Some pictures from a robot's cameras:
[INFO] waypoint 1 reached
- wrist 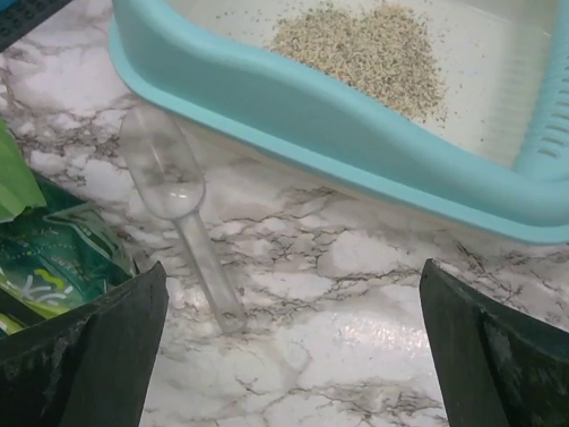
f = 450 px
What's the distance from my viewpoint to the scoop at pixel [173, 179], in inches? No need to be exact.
~18 in
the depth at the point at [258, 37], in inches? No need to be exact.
~20 in
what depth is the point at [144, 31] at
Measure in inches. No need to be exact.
~13 in
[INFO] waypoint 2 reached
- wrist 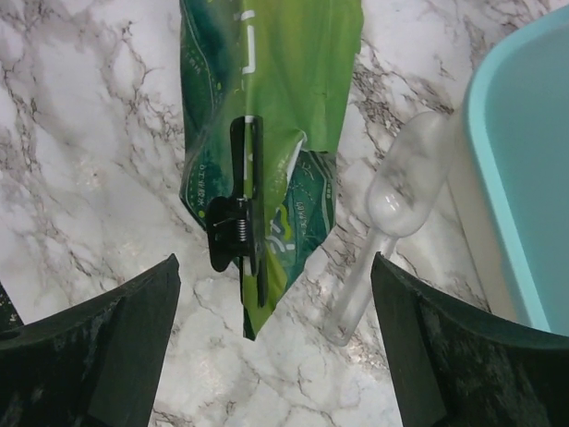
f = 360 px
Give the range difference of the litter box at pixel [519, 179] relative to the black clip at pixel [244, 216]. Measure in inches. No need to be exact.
~3 in
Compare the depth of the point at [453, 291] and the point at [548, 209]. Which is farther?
the point at [453, 291]
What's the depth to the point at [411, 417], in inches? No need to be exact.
~4 in
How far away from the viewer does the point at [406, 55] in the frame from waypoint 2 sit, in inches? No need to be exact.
~15 in
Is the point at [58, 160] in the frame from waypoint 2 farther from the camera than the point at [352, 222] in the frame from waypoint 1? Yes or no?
no
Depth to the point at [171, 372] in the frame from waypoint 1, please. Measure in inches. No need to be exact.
~16 in
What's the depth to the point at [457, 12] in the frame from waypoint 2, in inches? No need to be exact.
~15 in
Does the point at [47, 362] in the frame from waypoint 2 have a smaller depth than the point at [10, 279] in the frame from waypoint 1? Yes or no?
yes
